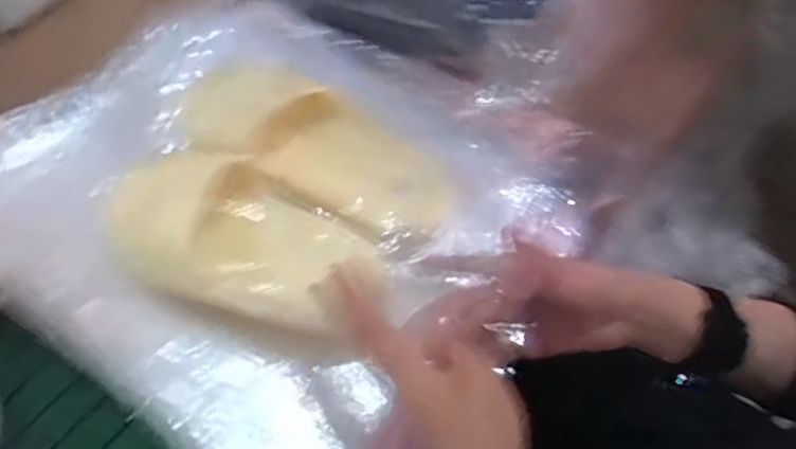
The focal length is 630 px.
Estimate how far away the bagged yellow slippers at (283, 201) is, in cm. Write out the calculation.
Edges: (196, 84), (426, 243)
Actual size ≈ 21.0 cm
Apparent size = √((426 - 196)² + (243 - 84)²) = 280 px
Distance = focal length × actual size / apparent size = 630 × 21.0 / 280 = 47.2 cm
